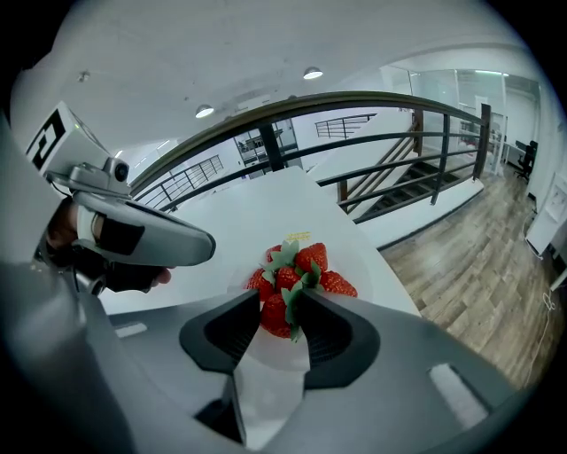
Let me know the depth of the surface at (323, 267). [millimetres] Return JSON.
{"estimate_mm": 125}
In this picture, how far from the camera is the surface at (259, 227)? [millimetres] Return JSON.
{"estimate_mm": 246}
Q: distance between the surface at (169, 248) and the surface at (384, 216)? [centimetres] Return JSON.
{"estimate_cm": 122.0}
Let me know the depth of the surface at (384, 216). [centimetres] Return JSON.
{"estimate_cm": 91.6}
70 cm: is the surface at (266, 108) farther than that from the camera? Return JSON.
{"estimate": false}
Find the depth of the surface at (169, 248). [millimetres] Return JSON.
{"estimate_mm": 79}
